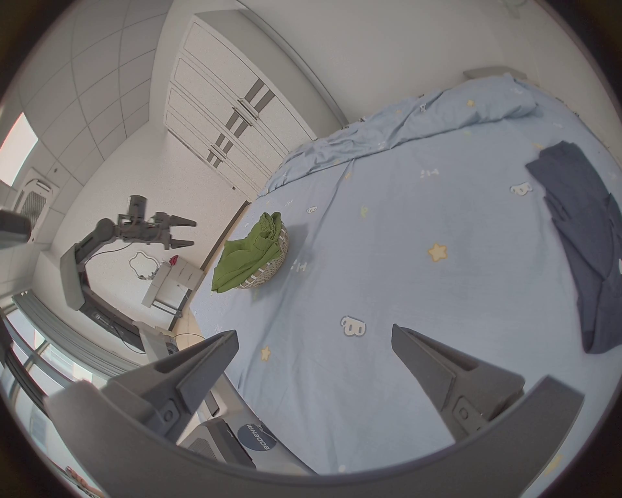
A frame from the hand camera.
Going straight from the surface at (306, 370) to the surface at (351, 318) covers 0.131 m.
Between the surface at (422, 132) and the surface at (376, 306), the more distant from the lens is the surface at (422, 132).
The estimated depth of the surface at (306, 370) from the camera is 0.278 m.
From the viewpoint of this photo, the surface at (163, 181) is 2.276 m away.
